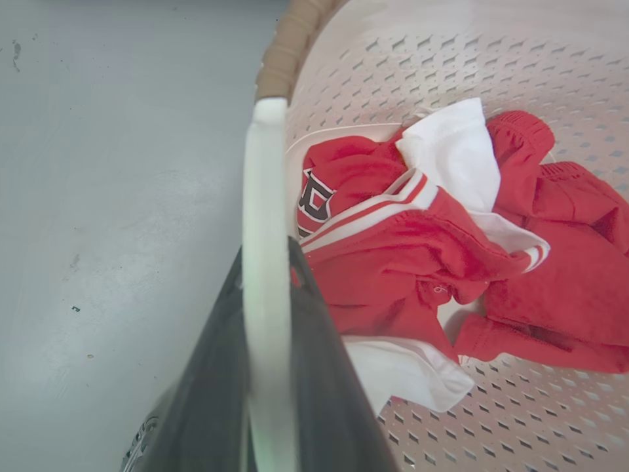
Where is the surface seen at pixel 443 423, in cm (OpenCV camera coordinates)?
(9.1, 13.2, 23.7)

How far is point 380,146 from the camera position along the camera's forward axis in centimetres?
26.7

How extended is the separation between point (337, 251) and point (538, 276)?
6.34 inches

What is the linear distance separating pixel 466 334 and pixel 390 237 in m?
0.117

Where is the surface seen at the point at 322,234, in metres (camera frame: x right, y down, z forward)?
(0.005, -0.001, 0.224)

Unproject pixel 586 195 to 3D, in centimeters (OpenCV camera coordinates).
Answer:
(20.4, -3.1, 25.6)

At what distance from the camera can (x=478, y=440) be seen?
228mm

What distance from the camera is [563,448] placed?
0.726 feet

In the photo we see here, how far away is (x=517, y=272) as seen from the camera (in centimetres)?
23.2

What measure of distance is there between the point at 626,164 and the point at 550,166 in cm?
5.6

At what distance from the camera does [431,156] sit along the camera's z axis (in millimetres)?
249

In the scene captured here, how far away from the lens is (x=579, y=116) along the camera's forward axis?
264 mm

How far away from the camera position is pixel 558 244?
0.258 m

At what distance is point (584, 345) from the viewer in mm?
257

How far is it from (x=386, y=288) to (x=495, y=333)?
12.0 cm

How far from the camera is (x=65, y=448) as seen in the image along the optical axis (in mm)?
265

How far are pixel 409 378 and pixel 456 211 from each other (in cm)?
11.2

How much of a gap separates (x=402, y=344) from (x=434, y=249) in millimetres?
67
